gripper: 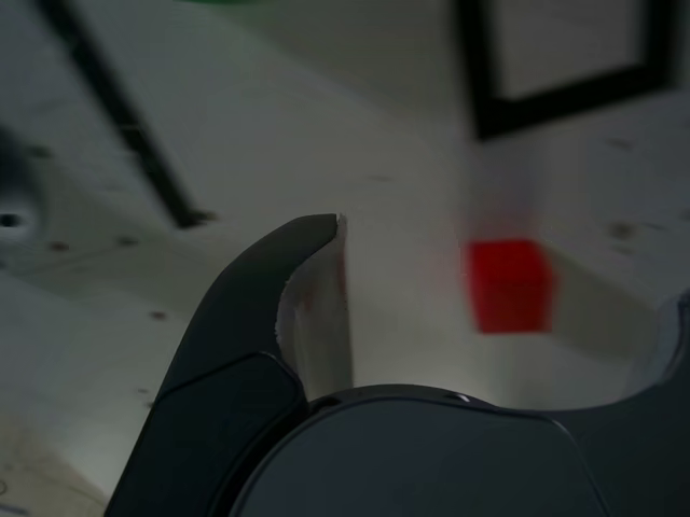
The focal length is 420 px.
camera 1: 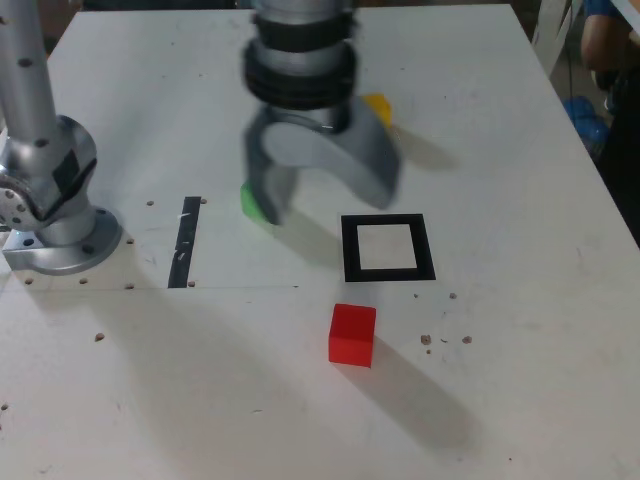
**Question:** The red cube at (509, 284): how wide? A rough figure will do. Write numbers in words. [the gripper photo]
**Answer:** forty-seven millimetres

